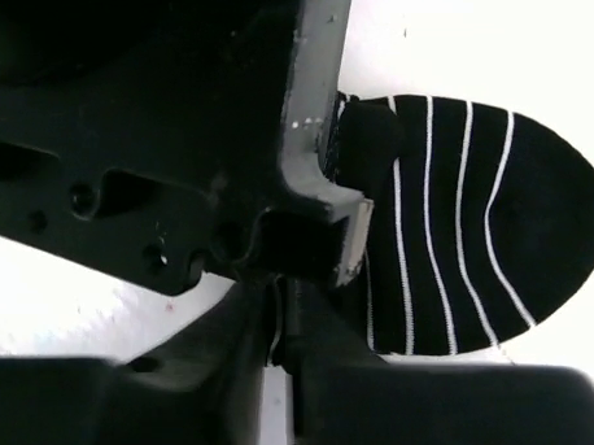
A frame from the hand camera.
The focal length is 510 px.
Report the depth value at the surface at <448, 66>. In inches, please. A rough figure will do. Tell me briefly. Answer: Measured from the camera, the surface at <448, 66> is 7 in away.
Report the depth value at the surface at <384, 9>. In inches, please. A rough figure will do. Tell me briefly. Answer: Measured from the camera, the surface at <384, 9> is 7 in away.
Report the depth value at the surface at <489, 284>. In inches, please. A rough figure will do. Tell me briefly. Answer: Measured from the camera, the surface at <489, 284> is 6 in away.
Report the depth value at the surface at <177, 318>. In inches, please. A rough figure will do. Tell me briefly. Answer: Measured from the camera, the surface at <177, 318> is 6 in away.
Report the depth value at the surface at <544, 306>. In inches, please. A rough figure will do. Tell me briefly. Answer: Measured from the camera, the surface at <544, 306> is 6 in away.
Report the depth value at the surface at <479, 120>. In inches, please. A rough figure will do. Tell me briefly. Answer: Measured from the camera, the surface at <479, 120> is 6 in away.
